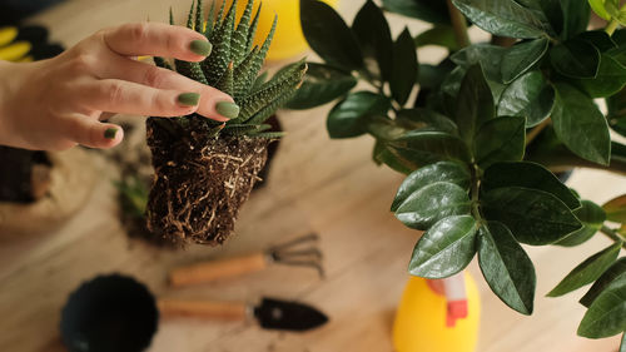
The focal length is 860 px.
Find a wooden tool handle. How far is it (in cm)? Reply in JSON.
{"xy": [217, 269], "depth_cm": 87.6}
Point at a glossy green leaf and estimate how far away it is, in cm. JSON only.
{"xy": [530, 214], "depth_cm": 61.1}
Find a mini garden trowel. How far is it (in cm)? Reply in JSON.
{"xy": [246, 311], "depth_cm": 86.3}
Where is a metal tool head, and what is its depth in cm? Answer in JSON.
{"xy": [288, 315], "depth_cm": 86.3}
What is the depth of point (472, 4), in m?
0.627
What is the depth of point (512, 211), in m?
0.622
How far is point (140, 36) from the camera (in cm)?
63.0
